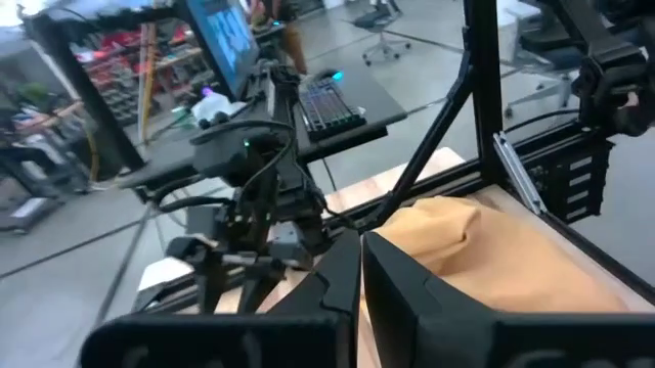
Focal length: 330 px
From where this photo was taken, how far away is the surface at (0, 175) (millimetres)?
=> 3547
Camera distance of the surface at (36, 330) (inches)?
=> 84.0
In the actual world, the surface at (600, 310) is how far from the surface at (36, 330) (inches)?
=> 115.6
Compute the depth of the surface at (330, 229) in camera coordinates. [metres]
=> 0.669
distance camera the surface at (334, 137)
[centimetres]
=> 126.3
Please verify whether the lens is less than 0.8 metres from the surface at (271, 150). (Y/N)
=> Y
